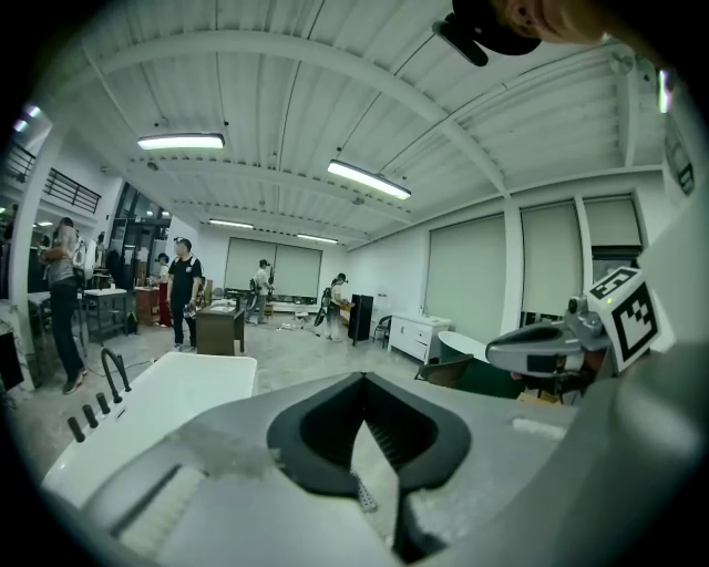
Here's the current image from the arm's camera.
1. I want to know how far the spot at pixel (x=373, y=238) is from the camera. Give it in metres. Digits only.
4.51
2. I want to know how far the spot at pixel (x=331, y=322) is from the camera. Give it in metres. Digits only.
3.49
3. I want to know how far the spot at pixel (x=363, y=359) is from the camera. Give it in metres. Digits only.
2.64
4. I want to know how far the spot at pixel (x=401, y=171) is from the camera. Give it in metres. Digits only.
2.00
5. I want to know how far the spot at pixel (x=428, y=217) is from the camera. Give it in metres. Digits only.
2.85
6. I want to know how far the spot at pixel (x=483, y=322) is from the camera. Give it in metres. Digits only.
2.13
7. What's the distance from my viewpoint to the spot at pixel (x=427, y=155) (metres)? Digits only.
1.63
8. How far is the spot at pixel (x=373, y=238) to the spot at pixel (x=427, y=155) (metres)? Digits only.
2.92
